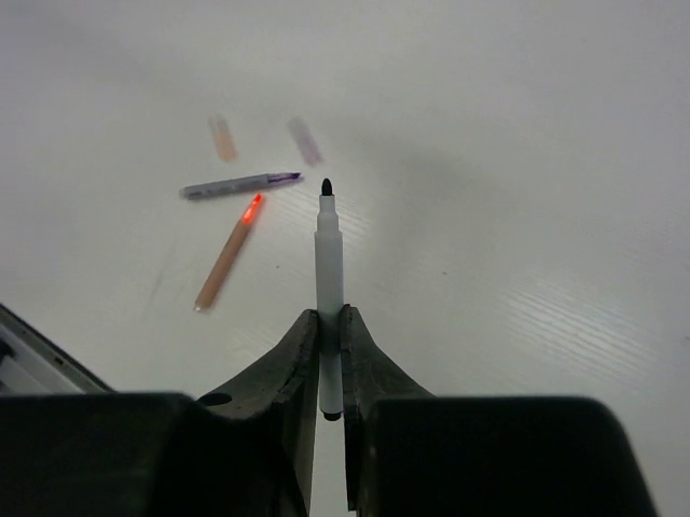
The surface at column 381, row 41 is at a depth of 0.340 meters.
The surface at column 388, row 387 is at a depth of 0.080 meters.
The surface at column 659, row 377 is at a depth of 0.263 meters.
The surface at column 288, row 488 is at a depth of 0.064 meters.
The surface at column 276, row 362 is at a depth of 0.095 meters.
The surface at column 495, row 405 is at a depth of 0.033 meters.
